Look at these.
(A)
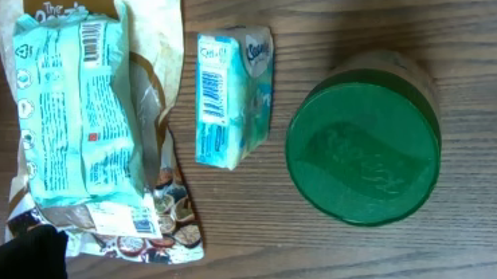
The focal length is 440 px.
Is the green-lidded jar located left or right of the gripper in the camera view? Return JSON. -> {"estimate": "right"}
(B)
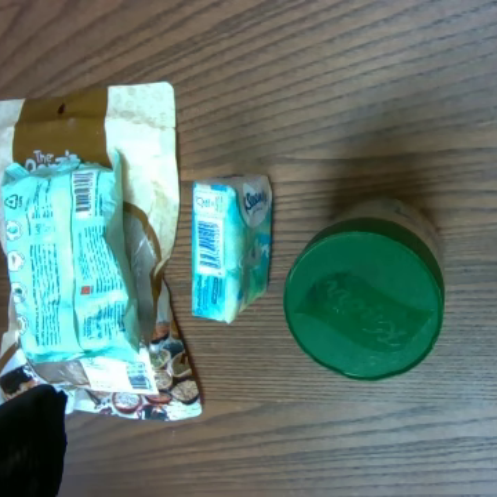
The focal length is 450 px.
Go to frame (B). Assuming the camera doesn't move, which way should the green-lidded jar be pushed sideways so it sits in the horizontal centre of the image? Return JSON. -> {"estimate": "left"}
